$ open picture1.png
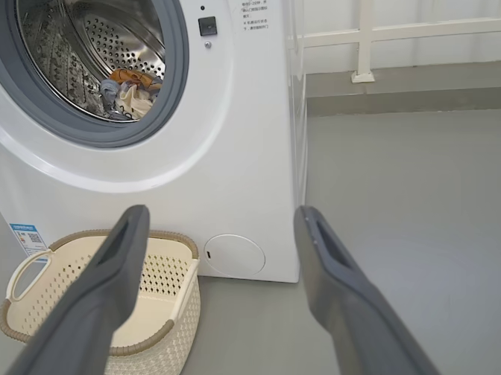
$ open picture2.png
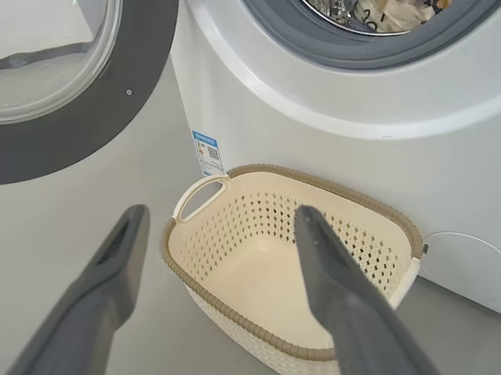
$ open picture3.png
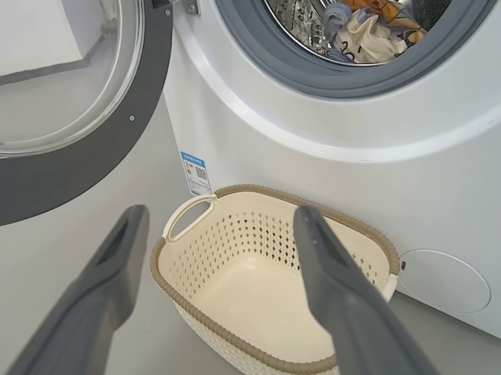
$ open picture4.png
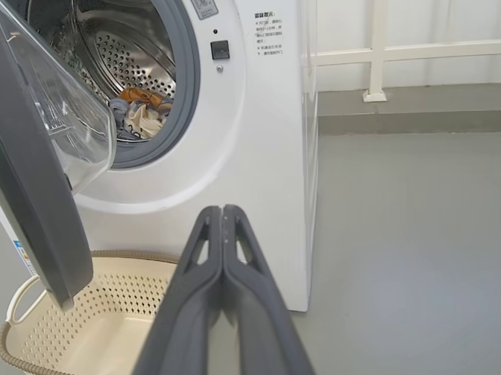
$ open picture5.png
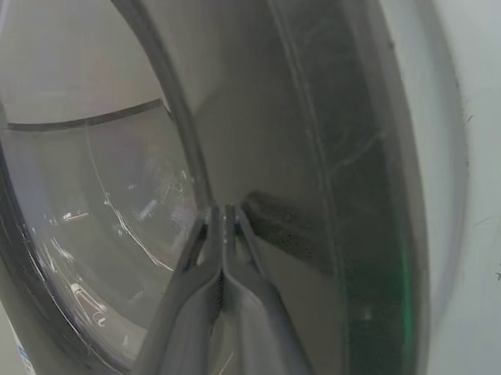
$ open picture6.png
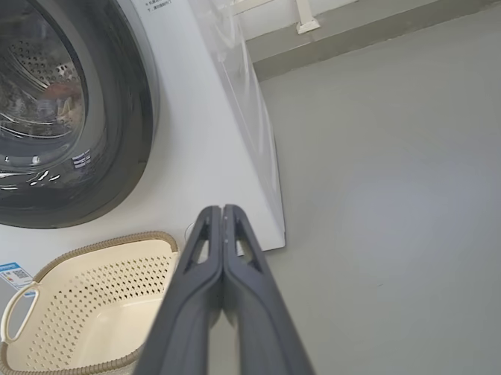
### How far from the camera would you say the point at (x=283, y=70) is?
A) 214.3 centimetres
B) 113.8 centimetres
B

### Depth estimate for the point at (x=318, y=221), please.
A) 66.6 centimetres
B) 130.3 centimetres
A

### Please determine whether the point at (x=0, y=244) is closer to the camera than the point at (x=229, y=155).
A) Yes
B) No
B

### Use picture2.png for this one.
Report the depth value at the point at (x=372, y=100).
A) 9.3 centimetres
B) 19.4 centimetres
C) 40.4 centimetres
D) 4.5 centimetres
C

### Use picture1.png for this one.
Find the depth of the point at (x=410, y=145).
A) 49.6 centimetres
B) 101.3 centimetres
B

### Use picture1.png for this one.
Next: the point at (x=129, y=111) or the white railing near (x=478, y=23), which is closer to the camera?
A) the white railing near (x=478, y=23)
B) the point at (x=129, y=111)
B

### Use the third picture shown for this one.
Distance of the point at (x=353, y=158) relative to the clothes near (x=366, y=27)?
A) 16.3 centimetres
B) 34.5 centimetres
A

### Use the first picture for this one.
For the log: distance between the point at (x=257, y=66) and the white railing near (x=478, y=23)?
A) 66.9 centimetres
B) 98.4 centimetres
B

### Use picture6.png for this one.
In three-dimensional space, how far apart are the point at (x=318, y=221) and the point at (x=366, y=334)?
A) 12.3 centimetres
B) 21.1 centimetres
B

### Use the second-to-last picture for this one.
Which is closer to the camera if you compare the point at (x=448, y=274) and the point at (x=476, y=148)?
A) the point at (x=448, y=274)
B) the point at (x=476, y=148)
B

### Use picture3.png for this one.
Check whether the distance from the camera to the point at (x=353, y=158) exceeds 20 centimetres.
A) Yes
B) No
A

